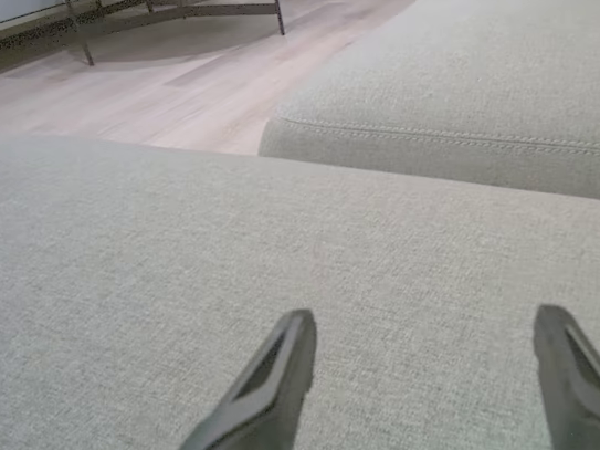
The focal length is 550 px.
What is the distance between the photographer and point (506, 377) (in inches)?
6.73

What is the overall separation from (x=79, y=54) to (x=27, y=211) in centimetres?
229.8

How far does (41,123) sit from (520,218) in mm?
1734

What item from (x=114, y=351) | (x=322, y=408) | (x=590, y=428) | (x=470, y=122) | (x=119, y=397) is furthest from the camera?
(x=470, y=122)

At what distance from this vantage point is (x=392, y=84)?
543 mm

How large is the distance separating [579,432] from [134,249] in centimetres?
25.3

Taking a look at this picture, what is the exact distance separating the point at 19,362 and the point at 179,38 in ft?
7.922

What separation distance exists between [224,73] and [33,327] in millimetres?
1782

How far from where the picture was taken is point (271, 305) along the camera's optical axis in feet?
0.756

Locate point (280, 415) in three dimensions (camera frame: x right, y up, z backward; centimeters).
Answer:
(-0.3, -2.9, -8.4)

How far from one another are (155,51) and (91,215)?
2154mm

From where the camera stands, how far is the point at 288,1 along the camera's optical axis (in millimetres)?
2943

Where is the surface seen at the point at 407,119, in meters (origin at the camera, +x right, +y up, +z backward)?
(0.099, 0.097, -0.504)

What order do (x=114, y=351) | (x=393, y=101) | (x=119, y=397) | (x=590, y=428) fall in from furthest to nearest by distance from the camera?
(x=393, y=101), (x=114, y=351), (x=119, y=397), (x=590, y=428)

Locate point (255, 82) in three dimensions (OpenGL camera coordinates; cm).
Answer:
(-12.9, 44.7, -184.1)

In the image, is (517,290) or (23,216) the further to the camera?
(23,216)

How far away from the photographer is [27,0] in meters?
2.392

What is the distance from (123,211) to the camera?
34.1 cm

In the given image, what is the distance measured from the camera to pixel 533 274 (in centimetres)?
21.9

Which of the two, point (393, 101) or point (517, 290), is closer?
point (517, 290)

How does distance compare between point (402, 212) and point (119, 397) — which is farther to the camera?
point (402, 212)

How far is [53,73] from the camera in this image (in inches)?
88.62

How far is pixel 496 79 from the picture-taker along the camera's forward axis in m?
0.505
